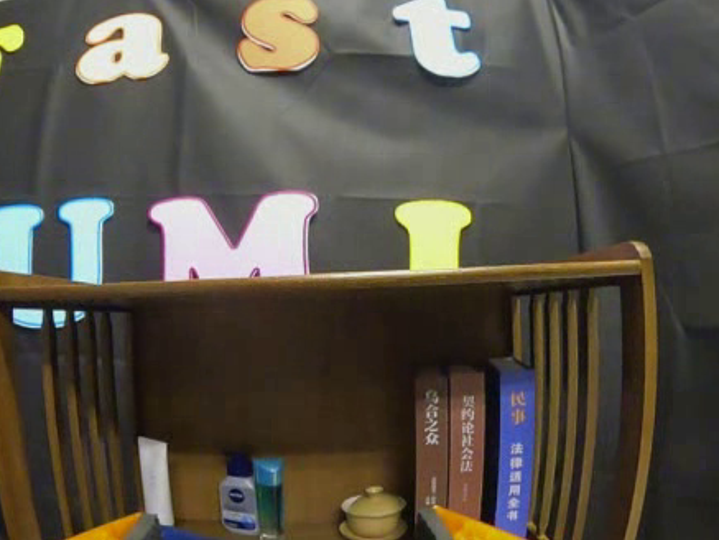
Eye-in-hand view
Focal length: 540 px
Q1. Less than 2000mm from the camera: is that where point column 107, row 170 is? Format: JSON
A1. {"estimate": true}

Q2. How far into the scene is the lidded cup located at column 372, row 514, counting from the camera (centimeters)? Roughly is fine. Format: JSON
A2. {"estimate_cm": 59}

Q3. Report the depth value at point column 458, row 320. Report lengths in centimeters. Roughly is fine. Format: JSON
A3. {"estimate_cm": 72}

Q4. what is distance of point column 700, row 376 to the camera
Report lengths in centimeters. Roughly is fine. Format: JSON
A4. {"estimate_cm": 85}

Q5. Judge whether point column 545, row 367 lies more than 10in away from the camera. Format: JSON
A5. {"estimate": true}

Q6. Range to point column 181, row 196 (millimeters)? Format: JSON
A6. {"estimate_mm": 1061}

